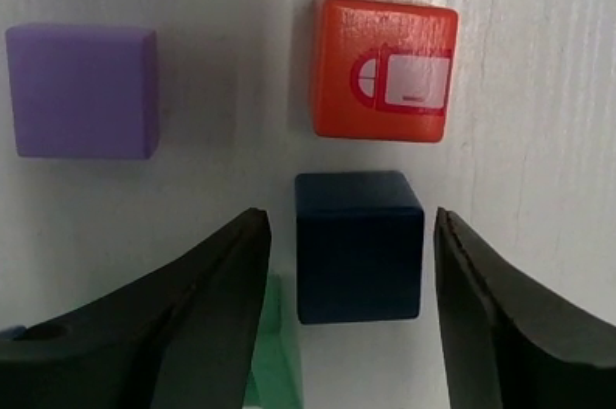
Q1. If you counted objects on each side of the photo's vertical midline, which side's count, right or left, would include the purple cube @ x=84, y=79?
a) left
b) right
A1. a)

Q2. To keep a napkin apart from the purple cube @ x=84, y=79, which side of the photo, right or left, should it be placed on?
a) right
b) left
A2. a)

